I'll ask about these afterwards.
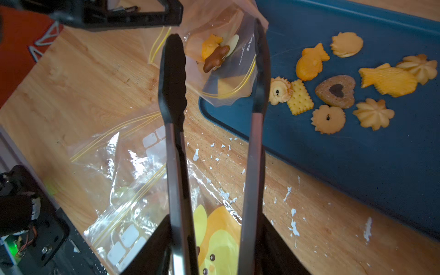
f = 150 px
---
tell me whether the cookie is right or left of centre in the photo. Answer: right
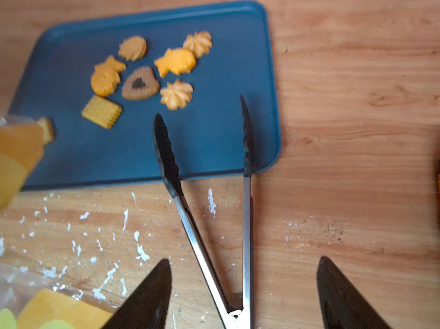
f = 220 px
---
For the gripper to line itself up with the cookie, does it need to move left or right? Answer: left
